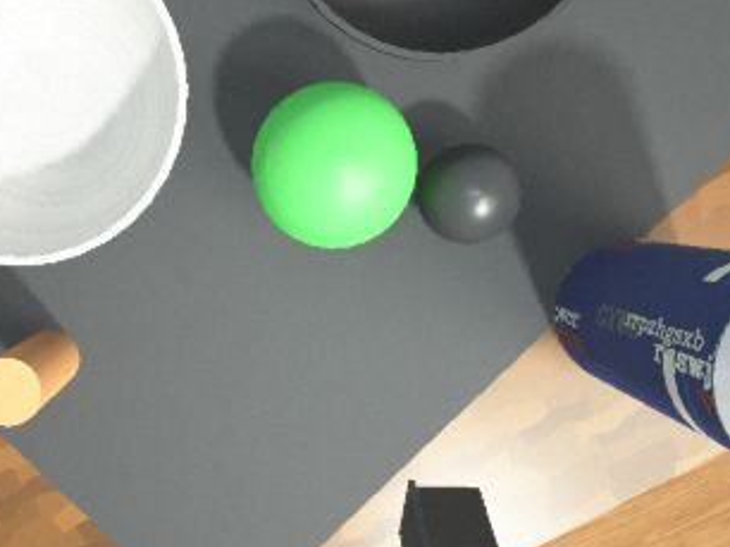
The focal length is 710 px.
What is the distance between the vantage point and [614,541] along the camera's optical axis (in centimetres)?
127.5

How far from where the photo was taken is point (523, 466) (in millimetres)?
351

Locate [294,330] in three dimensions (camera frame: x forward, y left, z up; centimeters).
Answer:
(32.8, 3.4, -2.7)

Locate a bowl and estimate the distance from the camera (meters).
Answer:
[15, 89], 0.294 meters

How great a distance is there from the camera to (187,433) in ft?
1.069

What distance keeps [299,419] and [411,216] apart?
0.108m

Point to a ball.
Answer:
(335, 166)

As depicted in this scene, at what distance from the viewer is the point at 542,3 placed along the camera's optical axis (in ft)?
0.980

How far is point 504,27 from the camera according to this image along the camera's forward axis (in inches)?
11.90

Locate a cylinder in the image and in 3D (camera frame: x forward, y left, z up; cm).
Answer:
[25,378], at (25.6, 13.1, -4.1)

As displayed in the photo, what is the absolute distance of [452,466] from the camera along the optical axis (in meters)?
0.346

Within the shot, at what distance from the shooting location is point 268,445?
0.332m

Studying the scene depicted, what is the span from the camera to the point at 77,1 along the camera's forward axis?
284 mm

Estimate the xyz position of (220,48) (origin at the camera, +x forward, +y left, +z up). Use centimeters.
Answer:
(30.9, 6.5, 10.1)
